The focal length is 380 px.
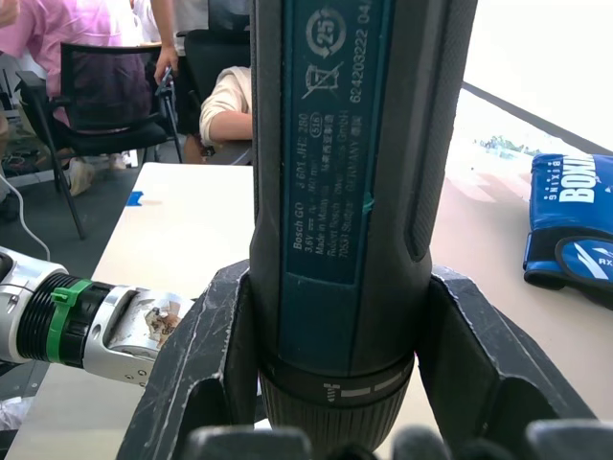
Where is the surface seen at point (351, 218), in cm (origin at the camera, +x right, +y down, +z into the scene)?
(0.7, -0.1, 6.1)

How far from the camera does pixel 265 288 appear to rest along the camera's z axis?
72 millimetres

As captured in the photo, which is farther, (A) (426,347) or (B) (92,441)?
(B) (92,441)

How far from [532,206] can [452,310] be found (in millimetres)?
567

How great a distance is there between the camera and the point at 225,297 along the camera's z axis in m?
0.07

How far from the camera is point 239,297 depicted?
7.2 centimetres

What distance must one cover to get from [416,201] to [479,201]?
0.63 meters

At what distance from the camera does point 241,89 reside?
3.933 feet

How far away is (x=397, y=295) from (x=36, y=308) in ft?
0.77

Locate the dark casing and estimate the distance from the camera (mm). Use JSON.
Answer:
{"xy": [351, 172], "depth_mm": 59}

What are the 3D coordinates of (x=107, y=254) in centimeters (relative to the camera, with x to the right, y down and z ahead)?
(-22.0, 3.1, 40.9)

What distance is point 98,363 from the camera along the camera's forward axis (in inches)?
8.63

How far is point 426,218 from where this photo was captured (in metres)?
0.06

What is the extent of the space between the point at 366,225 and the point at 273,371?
0.132 ft

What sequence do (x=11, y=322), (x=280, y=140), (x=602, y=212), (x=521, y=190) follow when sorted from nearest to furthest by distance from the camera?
(x=280, y=140) < (x=11, y=322) < (x=602, y=212) < (x=521, y=190)

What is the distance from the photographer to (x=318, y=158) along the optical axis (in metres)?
0.06

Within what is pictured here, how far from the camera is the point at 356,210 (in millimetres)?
60
